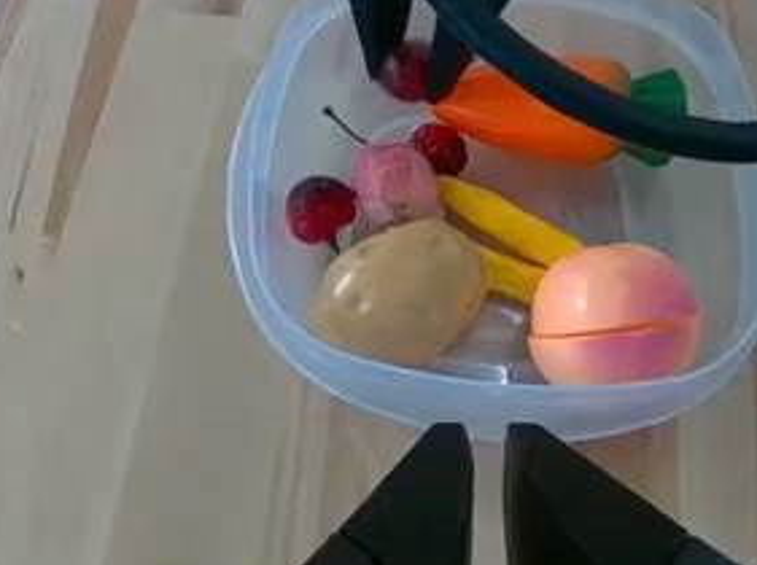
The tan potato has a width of 4.6 cm.
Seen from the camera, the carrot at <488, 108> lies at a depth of 30.9 cm.
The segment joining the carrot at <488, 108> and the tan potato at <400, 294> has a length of 8.3 cm.
